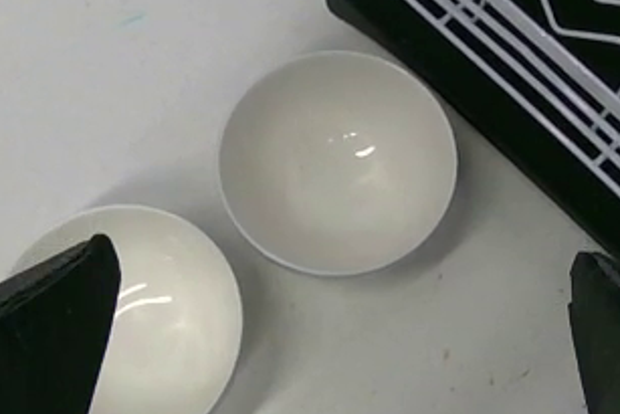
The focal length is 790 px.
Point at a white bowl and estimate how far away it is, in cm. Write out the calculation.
Position in the image: (338, 154)
Edge pixels: (219, 163), (455, 163)
Span in pixels = 455 - 219 = 236 px
True span ~ 11.7 cm
Depth = focal length * true span / span in pixels = 790 * 11.7 / 236 = 39.2 cm
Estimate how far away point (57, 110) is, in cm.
45.8
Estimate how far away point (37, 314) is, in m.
0.12
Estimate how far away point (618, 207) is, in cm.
39.5
